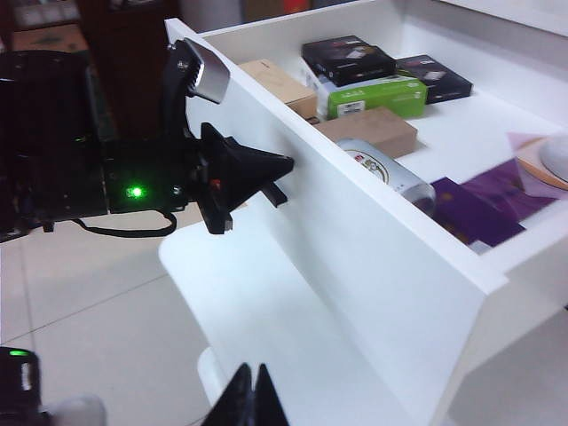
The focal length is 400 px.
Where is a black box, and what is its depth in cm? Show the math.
Position in the image: (346, 59)
Opposite edges: (311, 67), (384, 52)
Span in the image = √((384 - 311)² + (67 - 52)²) = 75 px
Physical span ≈ 11.5 cm
Distance = focal length × physical span / span in the image = 400 × 11.5 / 75 = 61.3 cm
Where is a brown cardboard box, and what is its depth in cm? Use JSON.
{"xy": [300, 98], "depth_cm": 53.1}
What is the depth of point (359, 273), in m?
0.344
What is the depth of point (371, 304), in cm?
34.8
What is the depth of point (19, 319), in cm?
150.9
